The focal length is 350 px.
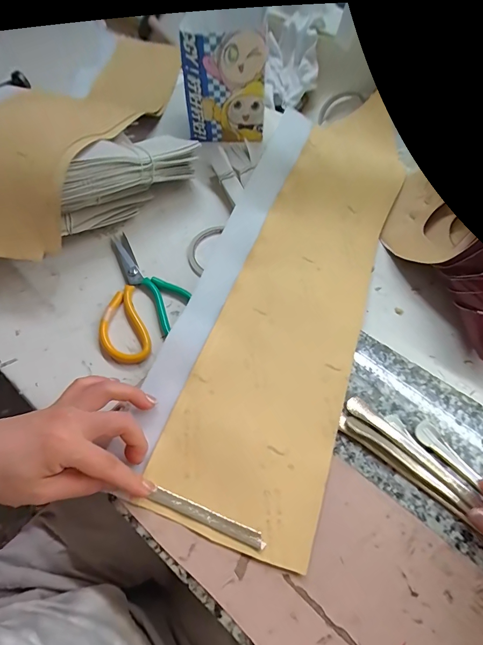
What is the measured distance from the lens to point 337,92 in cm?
66.9

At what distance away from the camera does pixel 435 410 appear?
33.3cm

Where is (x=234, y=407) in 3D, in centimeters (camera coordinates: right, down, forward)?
(-0.6, 8.1, 33.2)

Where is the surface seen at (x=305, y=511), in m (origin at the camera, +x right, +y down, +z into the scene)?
(0.052, 0.153, 0.283)

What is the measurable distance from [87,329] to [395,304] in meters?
0.370

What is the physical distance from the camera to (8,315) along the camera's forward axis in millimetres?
426

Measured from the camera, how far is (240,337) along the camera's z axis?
14.63 inches

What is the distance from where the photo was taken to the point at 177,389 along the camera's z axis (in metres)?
0.339

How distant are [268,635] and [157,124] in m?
0.726

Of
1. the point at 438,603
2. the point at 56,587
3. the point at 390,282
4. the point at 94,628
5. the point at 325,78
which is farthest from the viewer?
the point at 325,78

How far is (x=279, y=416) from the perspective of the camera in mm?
328

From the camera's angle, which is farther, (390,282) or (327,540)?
(390,282)

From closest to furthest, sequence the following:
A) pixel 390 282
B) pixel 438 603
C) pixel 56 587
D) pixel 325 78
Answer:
1. pixel 438 603
2. pixel 56 587
3. pixel 390 282
4. pixel 325 78

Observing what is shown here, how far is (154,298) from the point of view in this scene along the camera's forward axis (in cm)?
43.0

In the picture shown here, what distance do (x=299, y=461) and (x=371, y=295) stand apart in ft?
0.748

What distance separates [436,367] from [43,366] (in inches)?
16.91

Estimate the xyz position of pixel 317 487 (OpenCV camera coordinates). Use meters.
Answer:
(0.063, 0.138, 0.293)

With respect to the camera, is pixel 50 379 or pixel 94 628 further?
pixel 50 379

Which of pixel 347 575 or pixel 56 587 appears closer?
pixel 347 575

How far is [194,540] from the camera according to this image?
0.278m

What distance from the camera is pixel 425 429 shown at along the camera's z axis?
0.318 metres

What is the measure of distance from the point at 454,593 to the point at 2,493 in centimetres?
33.9

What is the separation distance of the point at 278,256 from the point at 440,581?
33.5cm
